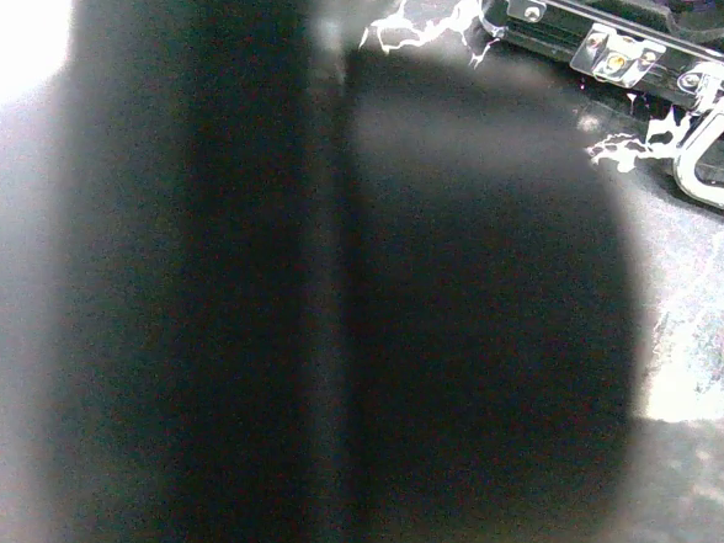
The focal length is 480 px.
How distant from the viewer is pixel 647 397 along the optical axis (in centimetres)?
19.4

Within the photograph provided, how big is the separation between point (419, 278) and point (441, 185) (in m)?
0.043

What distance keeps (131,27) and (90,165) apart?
0.239 ft

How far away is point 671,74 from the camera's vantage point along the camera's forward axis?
190 millimetres

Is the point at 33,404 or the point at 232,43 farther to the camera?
the point at 232,43

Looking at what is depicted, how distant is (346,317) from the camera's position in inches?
7.98

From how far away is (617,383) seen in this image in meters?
0.195

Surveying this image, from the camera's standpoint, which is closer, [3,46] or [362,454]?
[362,454]

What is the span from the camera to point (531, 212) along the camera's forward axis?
0.689 ft

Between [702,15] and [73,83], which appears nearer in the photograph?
[702,15]

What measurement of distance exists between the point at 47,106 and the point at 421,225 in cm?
18.6

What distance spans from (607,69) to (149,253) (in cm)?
20.8

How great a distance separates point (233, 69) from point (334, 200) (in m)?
0.082

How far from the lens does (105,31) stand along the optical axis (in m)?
0.232

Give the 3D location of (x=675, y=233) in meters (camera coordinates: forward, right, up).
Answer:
(0.207, 0.134, 0.016)

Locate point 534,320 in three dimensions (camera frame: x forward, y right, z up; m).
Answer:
(0.201, 0.072, -0.020)

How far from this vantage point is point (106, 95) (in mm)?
226

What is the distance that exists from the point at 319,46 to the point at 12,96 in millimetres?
151

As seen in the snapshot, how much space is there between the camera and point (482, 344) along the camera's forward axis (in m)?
0.200

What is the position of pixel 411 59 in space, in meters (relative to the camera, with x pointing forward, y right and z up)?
(0.226, 0.023, 0.099)

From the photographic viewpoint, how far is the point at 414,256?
0.207 m
